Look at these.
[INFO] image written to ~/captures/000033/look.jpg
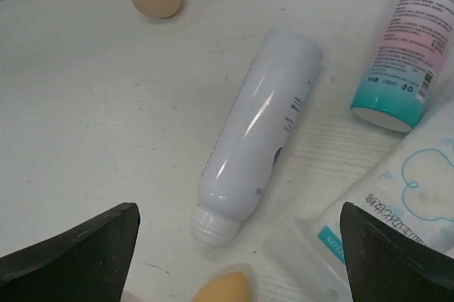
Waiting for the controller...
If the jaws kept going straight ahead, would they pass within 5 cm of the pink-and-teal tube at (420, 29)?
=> no
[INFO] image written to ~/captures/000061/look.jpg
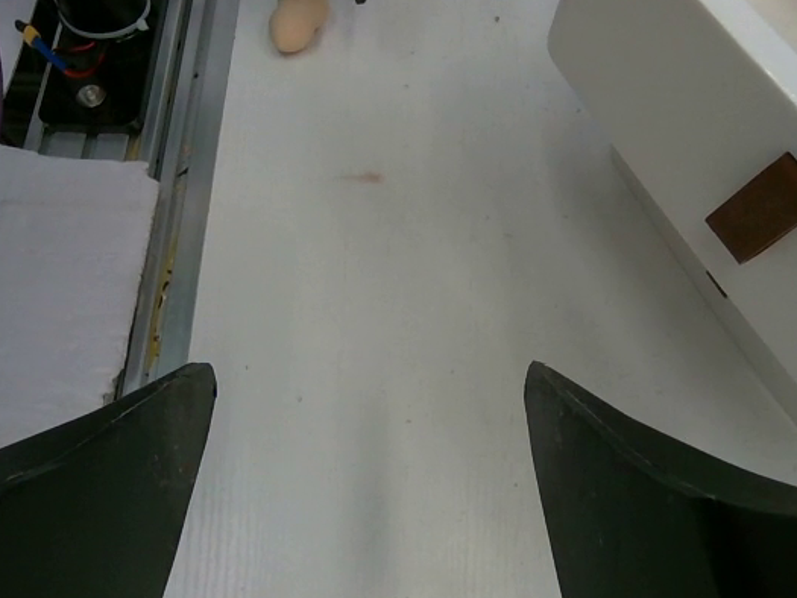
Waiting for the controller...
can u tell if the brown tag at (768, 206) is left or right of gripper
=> Horizontally, the brown tag at (768, 206) is offset from the gripper to the right.
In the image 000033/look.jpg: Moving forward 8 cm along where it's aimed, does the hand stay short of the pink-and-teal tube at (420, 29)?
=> yes
